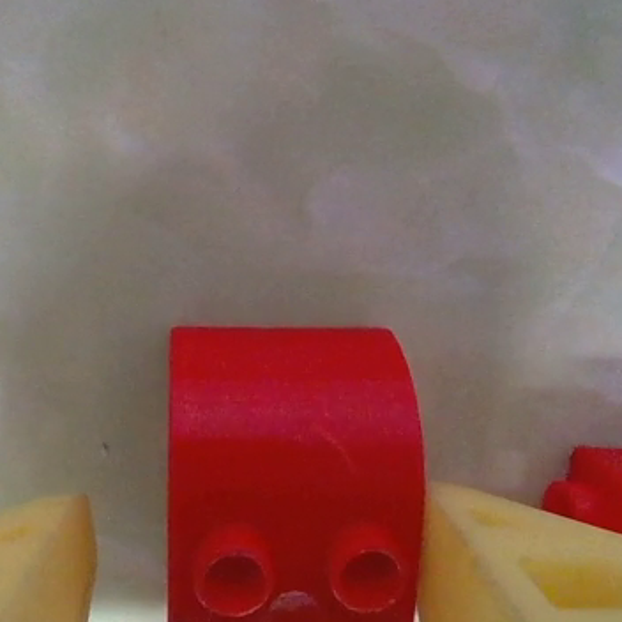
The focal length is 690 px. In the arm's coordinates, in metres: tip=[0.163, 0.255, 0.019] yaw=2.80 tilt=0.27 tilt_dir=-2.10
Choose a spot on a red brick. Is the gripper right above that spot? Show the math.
Red brick: at (295, 483)
Spot straight below the gripper: (251, 521)
Error right in the image: about 0.004 m
Error up in the image: about 0.012 m
Image right, in the arm's axes = (cos(yaw), sin(yaw)) = (cos(2.80), sin(2.80)) = (-0.942, 0.335)
Image up, in the arm's axes = (-sin(yaw), cos(yaw)) = (-0.335, -0.942)
Move = error right * image right + error up * image up = 0.004 * (-0.942, 0.335) + 0.012 * (-0.335, -0.942) = (-0.008, -0.010) m
Target = tip + move = (0.163, 0.255) + (-0.008, -0.010) = (0.155, 0.245) m
Distance to move = sqrt((-0.008)^2 + (-0.010)^2) = 0.013 m
Lined up (within 0.02 m)? 0.013 < 0.02, so yes
